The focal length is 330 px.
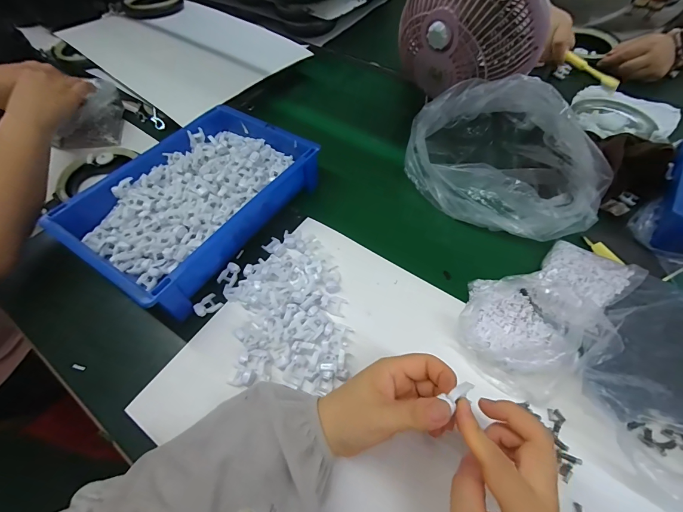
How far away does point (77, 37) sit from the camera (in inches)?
27.41

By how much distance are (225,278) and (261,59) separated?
739mm

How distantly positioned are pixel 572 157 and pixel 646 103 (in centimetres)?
32.3

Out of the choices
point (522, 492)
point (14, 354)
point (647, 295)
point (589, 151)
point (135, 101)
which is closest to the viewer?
point (522, 492)

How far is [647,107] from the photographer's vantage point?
57.7 centimetres

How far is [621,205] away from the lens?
0.461 metres

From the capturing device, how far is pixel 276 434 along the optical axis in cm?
25.8

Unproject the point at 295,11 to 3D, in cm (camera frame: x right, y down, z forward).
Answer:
(-10.0, -53.8, 73.0)

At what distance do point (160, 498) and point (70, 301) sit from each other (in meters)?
0.346

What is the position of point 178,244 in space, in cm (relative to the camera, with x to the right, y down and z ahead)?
(-20.2, -1.4, 41.1)

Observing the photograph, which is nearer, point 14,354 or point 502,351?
point 502,351

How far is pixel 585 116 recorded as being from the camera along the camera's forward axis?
56.4 cm

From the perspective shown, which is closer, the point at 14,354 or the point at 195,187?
the point at 195,187

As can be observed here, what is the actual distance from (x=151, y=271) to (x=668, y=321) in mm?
556

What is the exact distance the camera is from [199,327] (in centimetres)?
39.1

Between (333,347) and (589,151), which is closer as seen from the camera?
(333,347)

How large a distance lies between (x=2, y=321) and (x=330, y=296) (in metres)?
0.498

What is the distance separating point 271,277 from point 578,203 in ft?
1.270

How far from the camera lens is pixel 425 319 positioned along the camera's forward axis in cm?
39.1

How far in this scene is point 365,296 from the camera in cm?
40.3

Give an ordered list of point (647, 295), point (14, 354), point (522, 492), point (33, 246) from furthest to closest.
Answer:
point (14, 354), point (33, 246), point (647, 295), point (522, 492)

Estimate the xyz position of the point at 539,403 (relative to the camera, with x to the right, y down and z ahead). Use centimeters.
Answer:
(19.4, 14.5, 32.6)

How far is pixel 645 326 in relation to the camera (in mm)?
330
